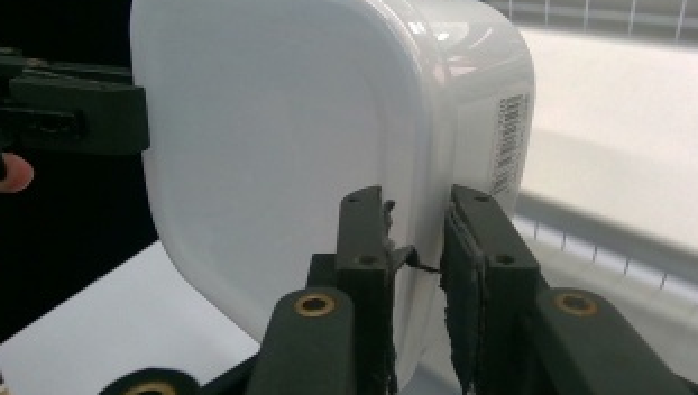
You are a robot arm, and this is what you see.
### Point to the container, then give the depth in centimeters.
<290, 122>, 14.5 centimetres

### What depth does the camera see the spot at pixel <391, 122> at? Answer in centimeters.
10.5

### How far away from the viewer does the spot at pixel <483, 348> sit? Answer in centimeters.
7.4

